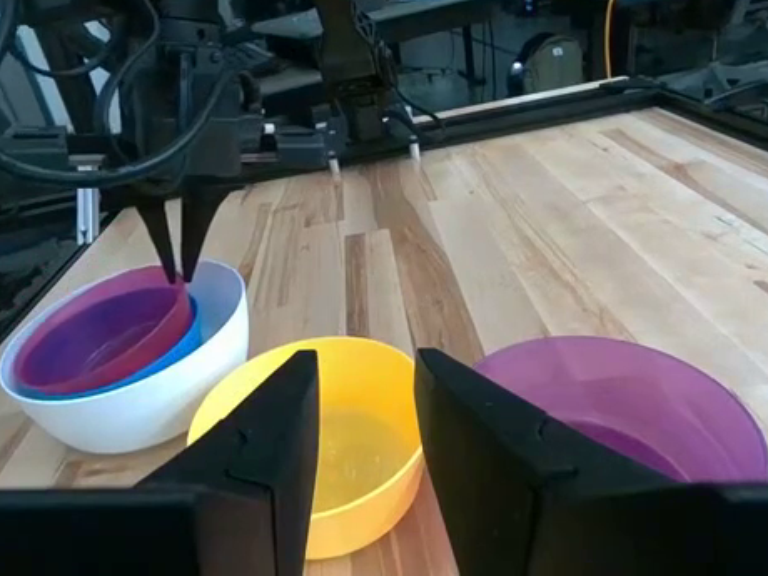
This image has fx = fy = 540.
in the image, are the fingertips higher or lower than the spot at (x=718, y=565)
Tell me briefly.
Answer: In the image, the fingertips appear higher than the spot at (x=718, y=565).
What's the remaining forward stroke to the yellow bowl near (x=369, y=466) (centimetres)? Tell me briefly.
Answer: Still 12.7 cm.
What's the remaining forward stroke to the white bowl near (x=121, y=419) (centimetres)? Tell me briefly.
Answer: Still 15.5 cm.
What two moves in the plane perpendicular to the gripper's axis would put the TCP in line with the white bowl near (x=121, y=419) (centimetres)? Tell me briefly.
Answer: The gripper should go 12.1 cm left and 12.2 cm down.
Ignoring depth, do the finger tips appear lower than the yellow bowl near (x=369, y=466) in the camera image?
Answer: No.
